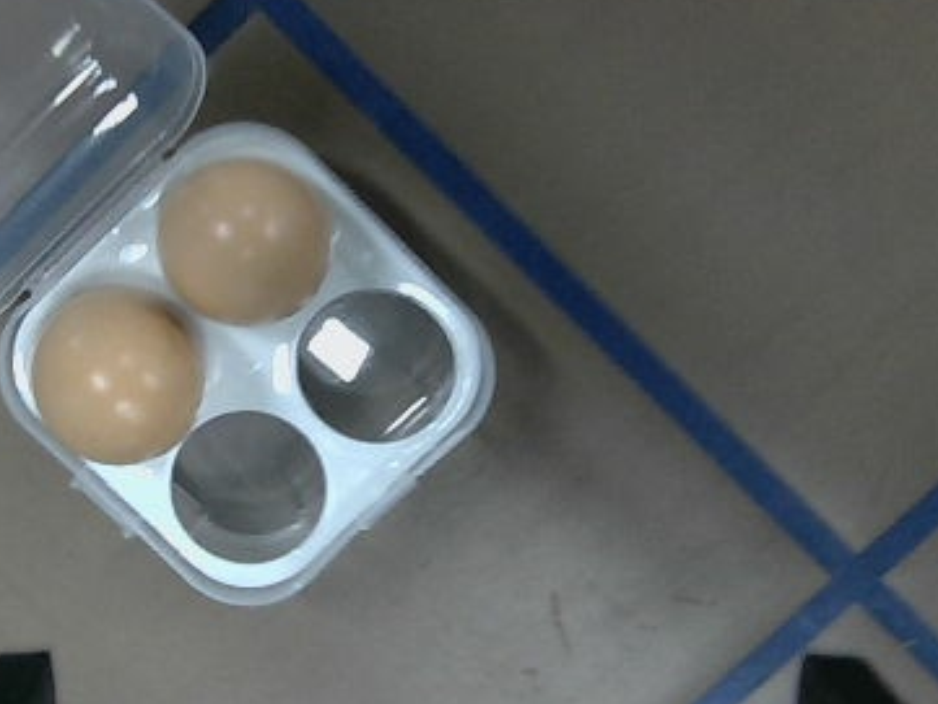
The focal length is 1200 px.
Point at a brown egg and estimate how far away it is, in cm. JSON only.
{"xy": [115, 370], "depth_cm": 27.7}
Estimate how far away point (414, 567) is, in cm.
34.6
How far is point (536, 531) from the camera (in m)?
0.34
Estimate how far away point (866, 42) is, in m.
0.32
